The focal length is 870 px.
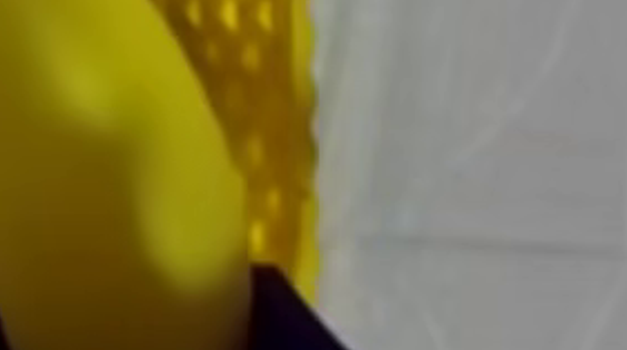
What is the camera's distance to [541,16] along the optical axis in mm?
389

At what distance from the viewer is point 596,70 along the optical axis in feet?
1.343

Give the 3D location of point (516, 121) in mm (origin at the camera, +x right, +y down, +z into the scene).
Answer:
(95, -24, 396)

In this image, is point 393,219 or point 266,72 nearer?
point 266,72

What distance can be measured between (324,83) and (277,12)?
0.107 meters

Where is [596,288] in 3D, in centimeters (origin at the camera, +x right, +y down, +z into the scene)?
(15.2, 6.2, 44.4)

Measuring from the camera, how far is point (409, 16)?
362 millimetres

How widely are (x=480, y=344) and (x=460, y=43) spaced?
14.9cm

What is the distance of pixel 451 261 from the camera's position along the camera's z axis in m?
0.400

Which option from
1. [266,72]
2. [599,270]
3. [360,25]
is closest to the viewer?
[266,72]

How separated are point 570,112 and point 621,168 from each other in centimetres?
5.0

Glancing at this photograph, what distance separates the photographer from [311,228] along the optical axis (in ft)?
0.816

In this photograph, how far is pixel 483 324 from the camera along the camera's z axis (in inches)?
16.43

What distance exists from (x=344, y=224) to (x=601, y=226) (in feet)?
0.492

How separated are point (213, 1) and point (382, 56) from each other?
10.4cm

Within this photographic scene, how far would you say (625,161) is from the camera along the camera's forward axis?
0.430 meters

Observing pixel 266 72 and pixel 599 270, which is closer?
pixel 266 72

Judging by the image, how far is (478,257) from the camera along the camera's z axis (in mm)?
406

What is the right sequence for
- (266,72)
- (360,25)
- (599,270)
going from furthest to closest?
(599,270), (360,25), (266,72)

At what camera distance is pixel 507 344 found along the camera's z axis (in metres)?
0.427

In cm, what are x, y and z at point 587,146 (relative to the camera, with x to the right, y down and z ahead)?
(13.7, -1.2, 41.7)

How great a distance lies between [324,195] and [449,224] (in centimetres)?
6.6

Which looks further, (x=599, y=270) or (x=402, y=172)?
(x=599, y=270)
